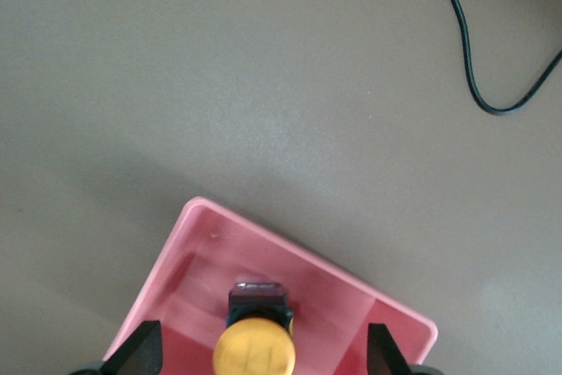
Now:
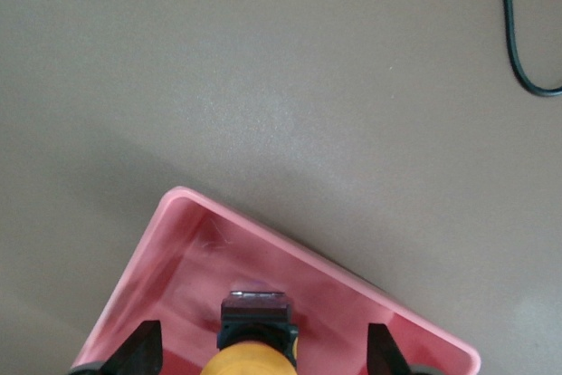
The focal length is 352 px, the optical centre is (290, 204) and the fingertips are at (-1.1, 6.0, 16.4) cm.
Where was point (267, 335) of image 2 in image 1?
[268, 314]
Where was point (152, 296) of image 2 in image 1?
[170, 289]
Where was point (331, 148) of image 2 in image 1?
[319, 160]
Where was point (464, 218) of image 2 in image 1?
[433, 219]
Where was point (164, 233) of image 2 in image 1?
[183, 236]
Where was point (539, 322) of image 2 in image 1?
[499, 305]
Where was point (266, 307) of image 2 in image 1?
[266, 295]
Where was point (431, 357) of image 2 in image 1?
[402, 332]
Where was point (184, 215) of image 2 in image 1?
[199, 219]
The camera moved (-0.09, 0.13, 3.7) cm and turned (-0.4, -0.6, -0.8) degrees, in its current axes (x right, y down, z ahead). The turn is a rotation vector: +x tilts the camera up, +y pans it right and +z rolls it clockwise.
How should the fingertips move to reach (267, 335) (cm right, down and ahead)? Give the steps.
Match in image 1: (268, 314)
Lens distortion: small
Without the rotation = (268, 314) rotated by (0.4, 0.6, 0.8) degrees = (270, 311)
Shift in y = 311 - 335 = -24 px
Pixels from centre = 311 - 204 = 107 px
Depth = (focal length · move down - pixels from centre · move ahead) / shift = (352 · 0.13 - 107 · 3.7) / (-24) = (45.76 - 395.9) / (-24) = -350.14 / (-24) = 14.6 cm
Right of the camera = (x - centre x) · depth / focal length = (267 - 290) · 14.6 / 352 = -1.0 cm
Down from the camera = (y - centre y) · depth / focal length = (335 - 204) · 14.6 / 352 = 5.4 cm
From the fingertips = (right, down, depth) - fingertips = (-1.0, 5.4, 14.6) - (-1.1, 6.0, 16.4) = (0.1, -0.6, -1.8) cm
Is that point where the fingertips would close? yes
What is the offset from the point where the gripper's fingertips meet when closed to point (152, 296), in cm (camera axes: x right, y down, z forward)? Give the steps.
Match in image 1: (170, 289)
Lens distortion: small
Without the rotation = (170, 289) rotated by (0.4, 0.6, 0.8) degrees = (173, 284)
Shift in x = 173 - 152 = 21 px
Pixels from centre = 173 - 290 = -117 px
Depth = (focal length · move right - pixels from centre · move ahead) / shift = (352 · (-0.09) - (-117) · 3.7) / 21 = (-31.68 - (-432.9)) / 21 = 401.22 / 21 = 19.1 cm
Right of the camera ≈ -7.6 cm
Down from the camera ≈ 5.1 cm
From the fingertips = (right, down, depth) - fingertips = (-7.6, 5.1, 19.1) - (-1.1, 6.0, 16.4) = (-6.5, -0.9, 2.7) cm
Is that point where the fingertips would close? no
